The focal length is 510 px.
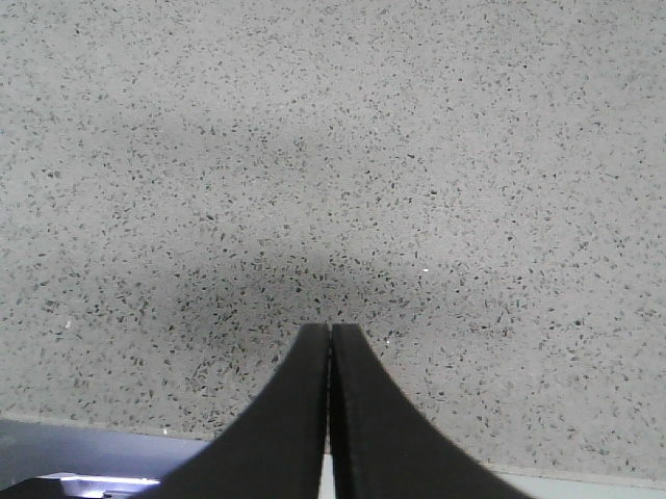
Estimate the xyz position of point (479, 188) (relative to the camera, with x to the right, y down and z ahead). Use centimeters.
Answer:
(8.0, -2.6, 27.5)

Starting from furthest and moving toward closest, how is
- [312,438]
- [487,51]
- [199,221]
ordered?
1. [487,51]
2. [199,221]
3. [312,438]

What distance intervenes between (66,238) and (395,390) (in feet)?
0.732

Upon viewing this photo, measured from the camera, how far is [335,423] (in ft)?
0.284

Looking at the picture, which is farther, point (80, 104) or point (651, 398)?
point (80, 104)

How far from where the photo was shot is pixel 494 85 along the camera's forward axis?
29.8cm

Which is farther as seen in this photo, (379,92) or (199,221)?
(379,92)

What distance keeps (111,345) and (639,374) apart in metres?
0.248

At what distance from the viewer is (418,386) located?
0.237 meters

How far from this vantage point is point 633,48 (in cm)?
31.3

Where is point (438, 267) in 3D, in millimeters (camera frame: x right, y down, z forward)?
(55, 15, 258)

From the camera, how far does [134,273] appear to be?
9.87 inches

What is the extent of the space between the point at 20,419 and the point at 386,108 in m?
0.236

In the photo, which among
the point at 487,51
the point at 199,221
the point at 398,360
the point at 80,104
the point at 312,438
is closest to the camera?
the point at 312,438

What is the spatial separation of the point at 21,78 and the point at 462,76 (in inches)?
9.79

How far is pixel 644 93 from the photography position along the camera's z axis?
302 mm

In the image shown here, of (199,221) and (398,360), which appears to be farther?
(199,221)

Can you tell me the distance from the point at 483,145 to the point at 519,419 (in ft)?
0.469

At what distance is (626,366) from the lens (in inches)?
9.68

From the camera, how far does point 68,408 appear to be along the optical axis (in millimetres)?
228

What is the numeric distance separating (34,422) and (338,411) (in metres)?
0.201

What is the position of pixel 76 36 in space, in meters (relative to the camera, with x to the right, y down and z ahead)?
(-0.146, -0.116, 0.298)

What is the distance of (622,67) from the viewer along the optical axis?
1.009 ft
